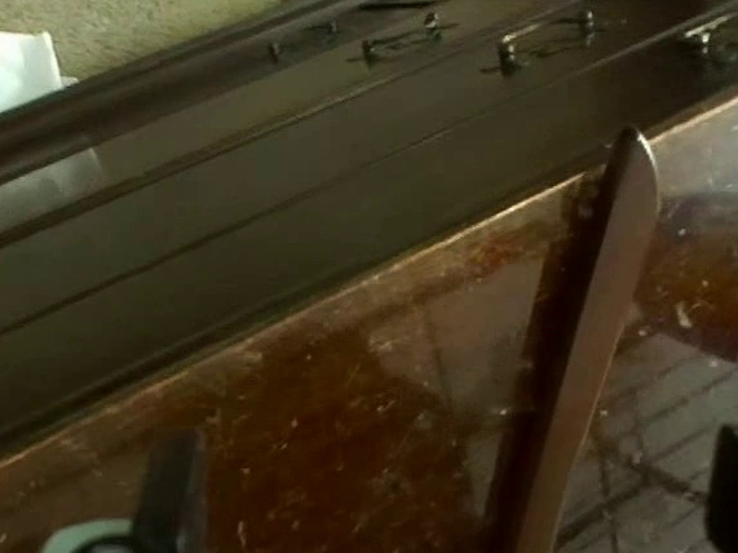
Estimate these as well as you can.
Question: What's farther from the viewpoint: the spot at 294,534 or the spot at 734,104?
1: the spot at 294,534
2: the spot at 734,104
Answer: 2

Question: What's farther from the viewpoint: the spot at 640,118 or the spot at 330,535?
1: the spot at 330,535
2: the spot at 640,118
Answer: 2

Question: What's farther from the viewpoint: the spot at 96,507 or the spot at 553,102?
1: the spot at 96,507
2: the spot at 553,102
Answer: 2

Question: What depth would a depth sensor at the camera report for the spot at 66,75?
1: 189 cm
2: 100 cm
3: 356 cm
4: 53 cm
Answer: 2

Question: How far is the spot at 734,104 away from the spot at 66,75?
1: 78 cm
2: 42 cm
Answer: 1

